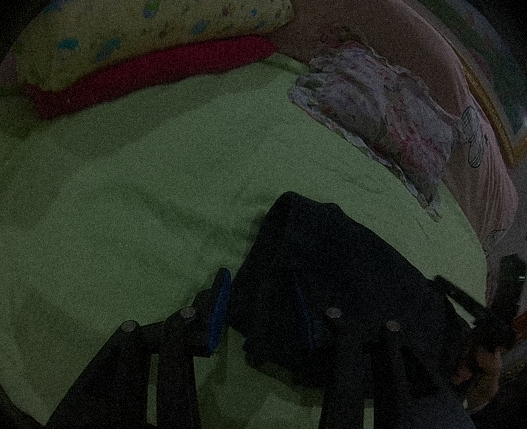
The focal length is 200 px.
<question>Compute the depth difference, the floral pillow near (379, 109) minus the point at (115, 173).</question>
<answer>Around 18.3 cm deeper.</answer>
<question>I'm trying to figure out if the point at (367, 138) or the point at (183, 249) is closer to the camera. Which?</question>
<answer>The point at (183, 249), by the look of it.</answer>
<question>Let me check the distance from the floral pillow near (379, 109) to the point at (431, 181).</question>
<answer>Around 21.4 cm.</answer>
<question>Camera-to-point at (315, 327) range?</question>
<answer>7.1 cm or so.</answer>
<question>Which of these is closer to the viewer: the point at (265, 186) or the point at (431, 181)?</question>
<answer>Should be the point at (265, 186).</answer>
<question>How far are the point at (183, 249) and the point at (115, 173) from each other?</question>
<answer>It's about 7.5 cm.</answer>
